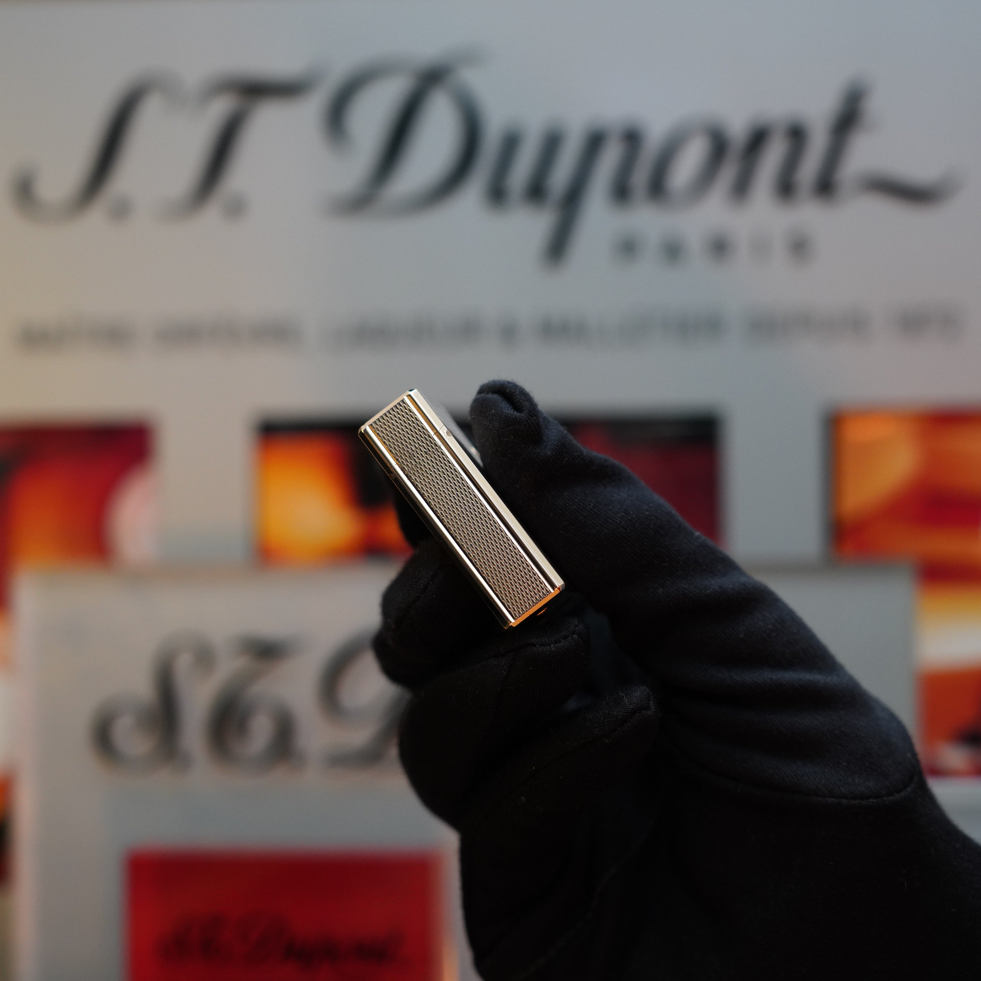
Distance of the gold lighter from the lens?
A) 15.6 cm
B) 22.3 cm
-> B) 22.3 cm
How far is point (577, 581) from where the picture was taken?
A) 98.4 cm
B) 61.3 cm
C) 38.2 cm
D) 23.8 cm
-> D) 23.8 cm
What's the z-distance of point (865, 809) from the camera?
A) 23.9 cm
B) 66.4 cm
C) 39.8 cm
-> A) 23.9 cm
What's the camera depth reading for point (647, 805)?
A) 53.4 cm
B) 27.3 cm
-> B) 27.3 cm
